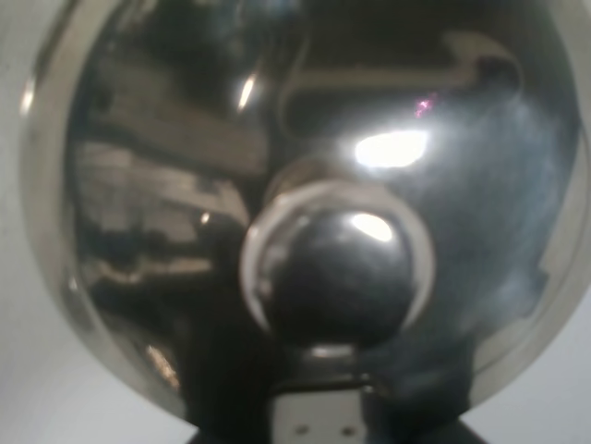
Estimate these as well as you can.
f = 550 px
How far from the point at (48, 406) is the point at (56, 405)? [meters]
~0.004 m
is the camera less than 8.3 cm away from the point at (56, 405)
Nope
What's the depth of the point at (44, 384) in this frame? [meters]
~0.187 m
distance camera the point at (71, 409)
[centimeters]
~20.3 cm
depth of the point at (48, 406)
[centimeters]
~19.4 cm
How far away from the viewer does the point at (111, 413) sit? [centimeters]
~21.9 cm
